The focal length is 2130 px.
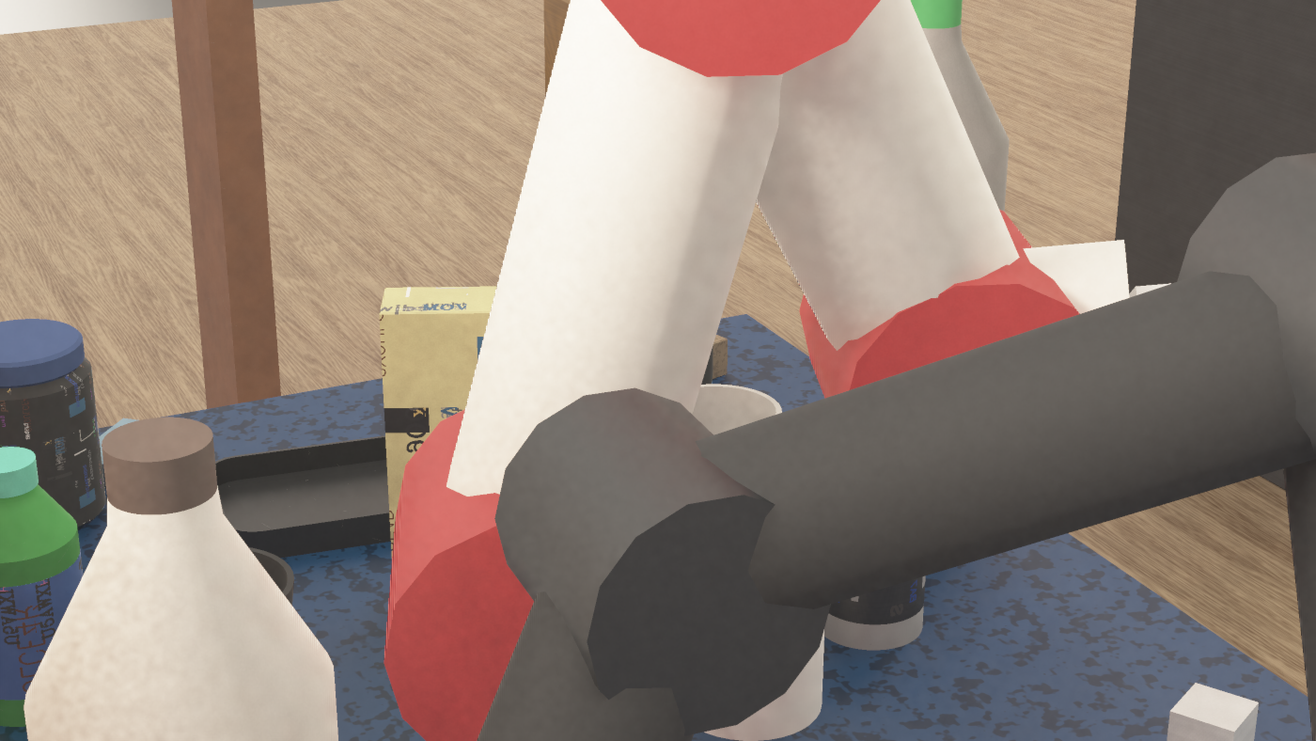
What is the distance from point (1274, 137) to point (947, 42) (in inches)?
69.81

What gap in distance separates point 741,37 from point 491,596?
0.209 metres

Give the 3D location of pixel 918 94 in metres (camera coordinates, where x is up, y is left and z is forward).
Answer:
(0.094, -0.089, 0.725)

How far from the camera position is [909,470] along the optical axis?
504 mm

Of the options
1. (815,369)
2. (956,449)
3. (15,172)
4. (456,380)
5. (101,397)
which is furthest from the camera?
(15,172)

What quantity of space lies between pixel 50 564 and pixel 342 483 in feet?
0.936

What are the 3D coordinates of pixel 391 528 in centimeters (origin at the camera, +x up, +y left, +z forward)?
(-8.2, 13.7, 109.4)

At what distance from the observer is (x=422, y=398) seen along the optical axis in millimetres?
1067

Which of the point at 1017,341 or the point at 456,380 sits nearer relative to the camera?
the point at 1017,341

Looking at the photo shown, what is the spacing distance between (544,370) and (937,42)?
1.512 ft

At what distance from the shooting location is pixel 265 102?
4637mm

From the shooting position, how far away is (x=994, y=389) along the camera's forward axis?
1.647ft

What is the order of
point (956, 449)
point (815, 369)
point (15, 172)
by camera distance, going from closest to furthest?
1. point (956, 449)
2. point (815, 369)
3. point (15, 172)

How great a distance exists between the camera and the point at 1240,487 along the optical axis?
286.0 centimetres

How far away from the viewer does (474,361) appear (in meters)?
1.061

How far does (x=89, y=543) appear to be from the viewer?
3.955 feet

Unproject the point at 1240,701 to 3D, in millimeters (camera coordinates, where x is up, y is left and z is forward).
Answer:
(-155, -272, 992)

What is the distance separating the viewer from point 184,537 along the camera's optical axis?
583 millimetres

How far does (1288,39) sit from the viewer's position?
2697 millimetres

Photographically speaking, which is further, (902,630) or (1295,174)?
(902,630)

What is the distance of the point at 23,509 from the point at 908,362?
1.502ft

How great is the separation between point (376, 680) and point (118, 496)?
0.504 m
